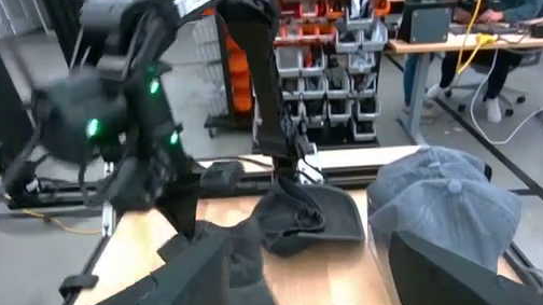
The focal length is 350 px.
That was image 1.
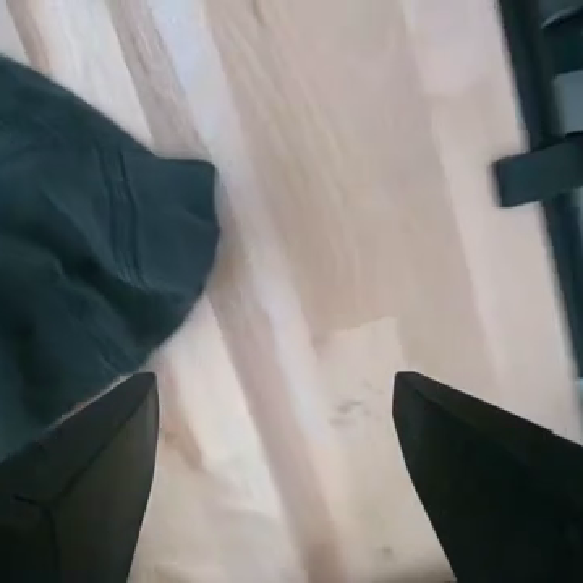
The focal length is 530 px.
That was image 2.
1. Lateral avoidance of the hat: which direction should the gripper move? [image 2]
right
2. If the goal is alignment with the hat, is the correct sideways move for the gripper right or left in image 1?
right
